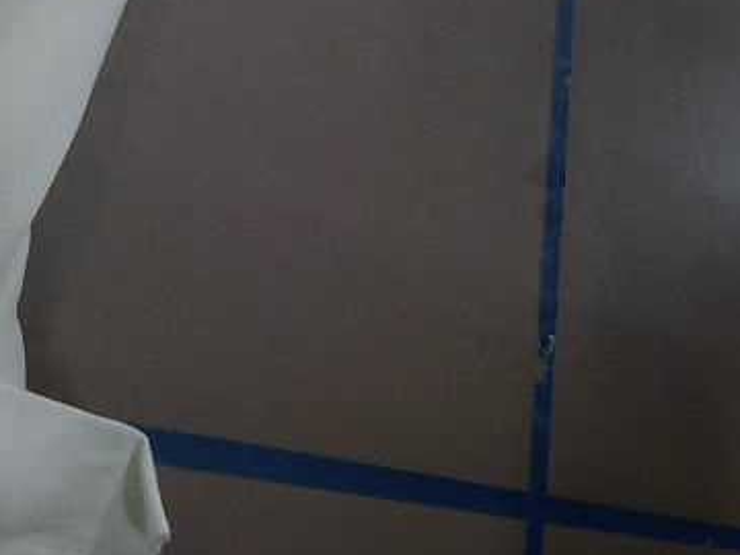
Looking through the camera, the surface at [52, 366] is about twenty-five centimetres away.
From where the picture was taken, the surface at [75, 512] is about twenty-five centimetres away.
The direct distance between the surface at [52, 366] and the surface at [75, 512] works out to four centimetres.
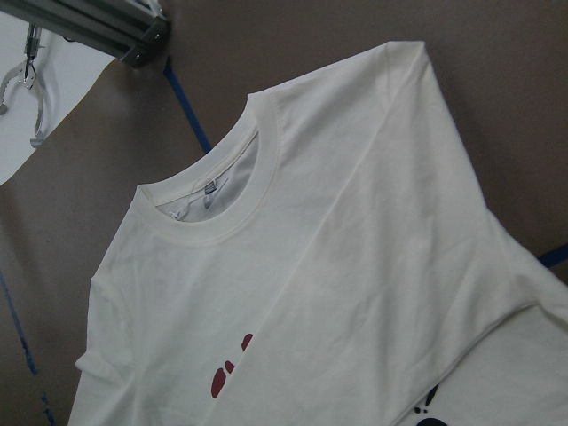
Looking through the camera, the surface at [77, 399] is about fifty-two centimetres away.
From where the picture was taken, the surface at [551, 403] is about twenty-nine centimetres away.
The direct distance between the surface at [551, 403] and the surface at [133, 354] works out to forty-one centimetres.
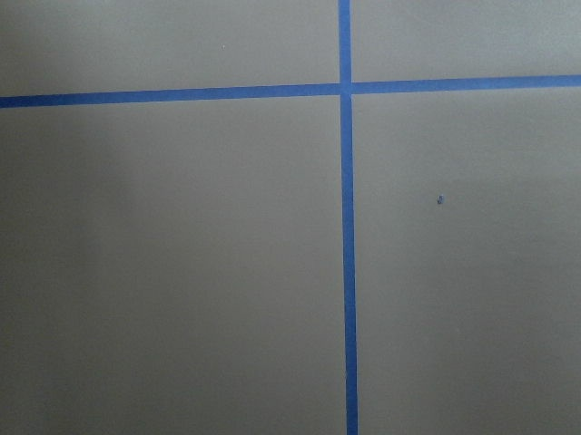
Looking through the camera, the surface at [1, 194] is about thirty-eight centimetres away.
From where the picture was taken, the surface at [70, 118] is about thirty-eight centimetres away.
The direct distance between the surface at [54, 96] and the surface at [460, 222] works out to thirty-eight centimetres.
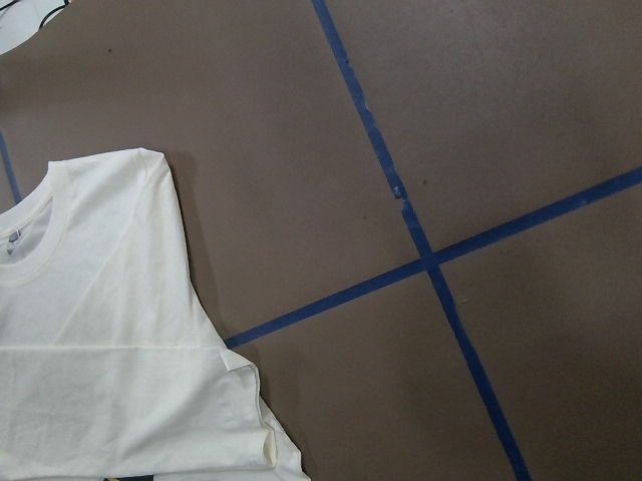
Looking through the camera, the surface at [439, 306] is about thirty-five centimetres away.
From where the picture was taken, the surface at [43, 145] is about fifty-one centimetres away.
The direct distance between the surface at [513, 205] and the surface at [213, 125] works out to twenty-seven centimetres.
